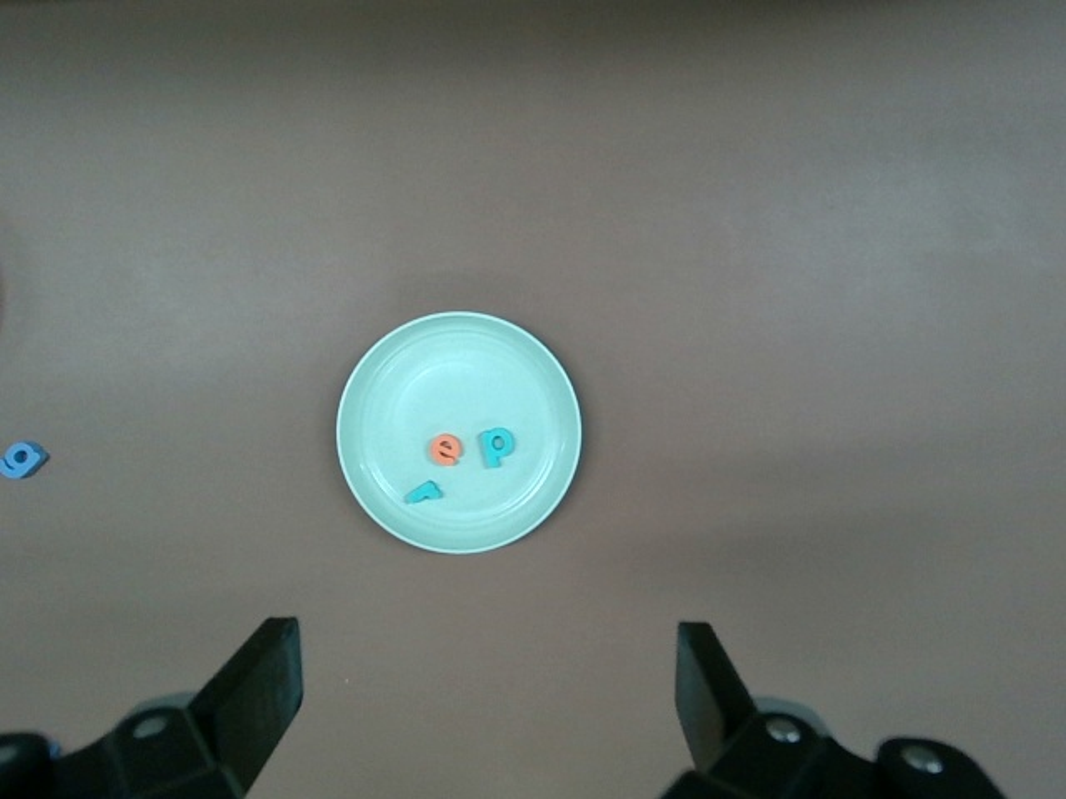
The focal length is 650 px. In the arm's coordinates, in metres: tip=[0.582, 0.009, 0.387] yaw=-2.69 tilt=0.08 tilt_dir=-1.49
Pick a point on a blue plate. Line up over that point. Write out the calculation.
Blue plate: pixel (457, 383)
Spot straight below the gripper: (508, 452)
Error right in the image ≈ -0.042 m
Error up in the image ≈ 0.059 m
Image right, in the arm's axes = (cos(yaw), sin(yaw)) = (cos(-2.69), sin(-2.69)) = (-0.900, -0.436)
Image up, in the arm's axes = (-sin(yaw), cos(yaw)) = (0.436, -0.900)
Move = error right · image right + error up · image up = -0.042 · (-0.900, -0.436) + 0.059 · (0.436, -0.900) = (0.064, -0.035) m
New position = tip + move = (0.582, 0.009) + (0.064, -0.035) = (0.646, -0.026) m
Length of the move = √(0.064² + (-0.035)²) = 0.073 m
Already lined up (within 0.02 m)? 0.073 ≥ 0.02, so no
